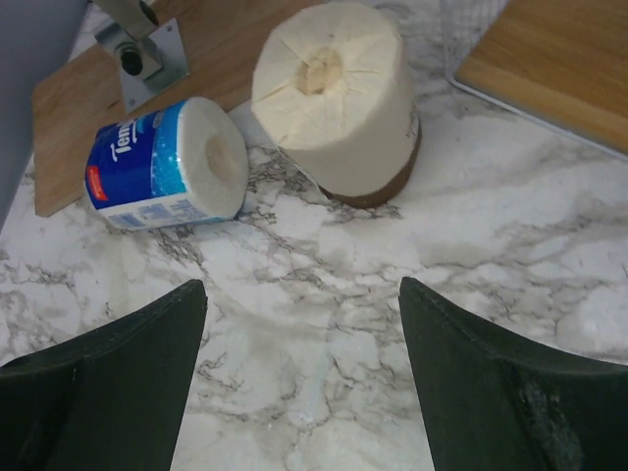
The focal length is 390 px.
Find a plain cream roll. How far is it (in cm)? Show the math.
Location: (335, 103)
Edges: (257, 116), (411, 87)
Apparent size = √((411 - 257)² + (116 - 87)²) = 157 px
Actual size ≈ 10.8 cm
Depth = focal length · actual size / apparent size = 390 · 10.8 / 157 = 26.8 cm
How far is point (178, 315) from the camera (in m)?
0.119
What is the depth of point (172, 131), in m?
0.311
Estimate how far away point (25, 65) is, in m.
0.576
